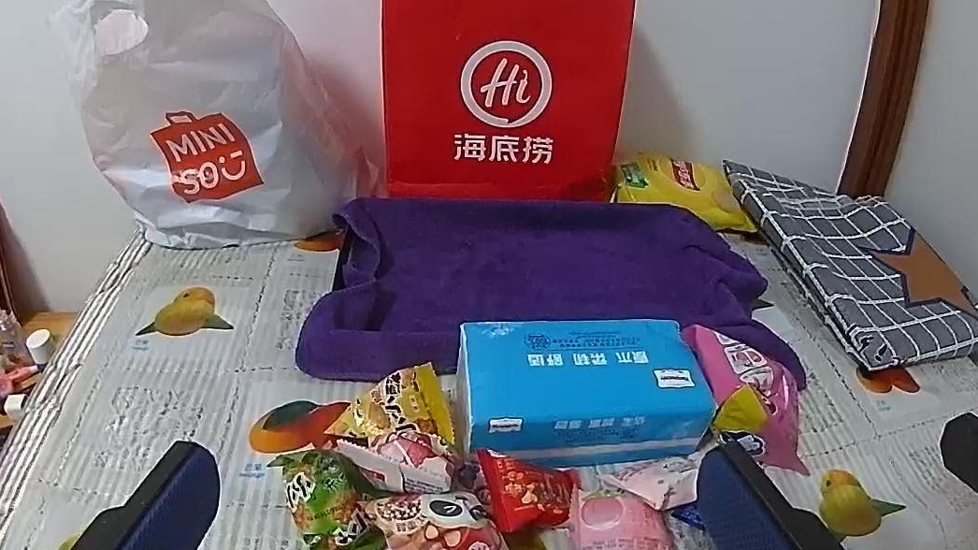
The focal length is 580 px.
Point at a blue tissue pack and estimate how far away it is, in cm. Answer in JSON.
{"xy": [539, 391], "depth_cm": 32.8}
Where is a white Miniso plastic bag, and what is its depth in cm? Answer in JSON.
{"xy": [207, 116], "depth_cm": 44.8}
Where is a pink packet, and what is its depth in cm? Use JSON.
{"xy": [611, 526], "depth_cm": 28.3}
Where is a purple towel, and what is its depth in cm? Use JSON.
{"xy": [424, 268], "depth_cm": 52.3}
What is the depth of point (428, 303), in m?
0.48
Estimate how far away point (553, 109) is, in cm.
51.9
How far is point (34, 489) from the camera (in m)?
0.29
